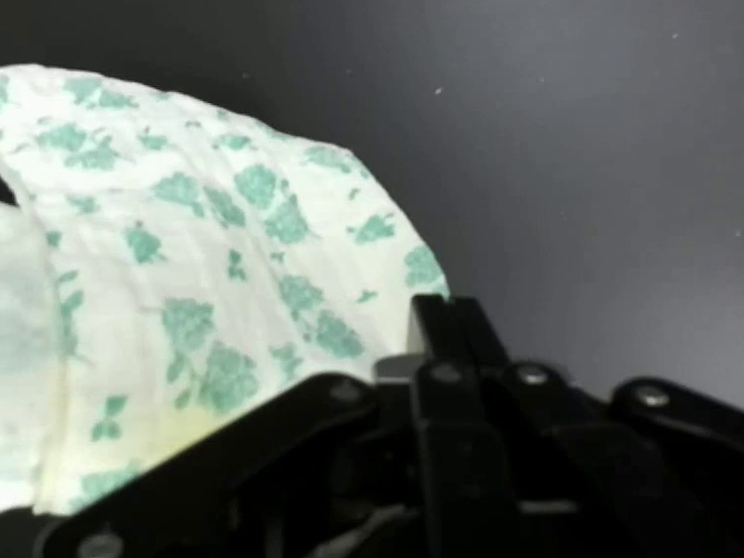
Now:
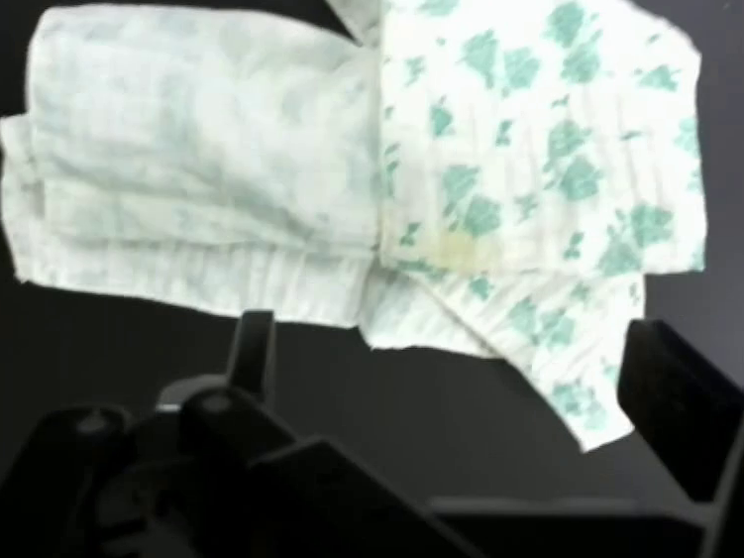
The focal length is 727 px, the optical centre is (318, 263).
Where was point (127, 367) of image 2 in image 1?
hidden
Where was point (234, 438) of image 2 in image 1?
on the gripper
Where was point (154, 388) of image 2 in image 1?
hidden
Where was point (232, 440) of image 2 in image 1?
on the gripper
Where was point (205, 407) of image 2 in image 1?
on the gripper
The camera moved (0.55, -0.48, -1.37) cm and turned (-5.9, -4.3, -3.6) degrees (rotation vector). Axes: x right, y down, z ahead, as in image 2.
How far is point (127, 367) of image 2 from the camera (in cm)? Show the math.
In image 1: hidden, so can't triangulate
Estimated depth ≈ 31.8 cm
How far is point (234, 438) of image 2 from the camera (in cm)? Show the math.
In image 1: it moves with the camera, so can't triangulate
Estimated depth ≈ 10.6 cm
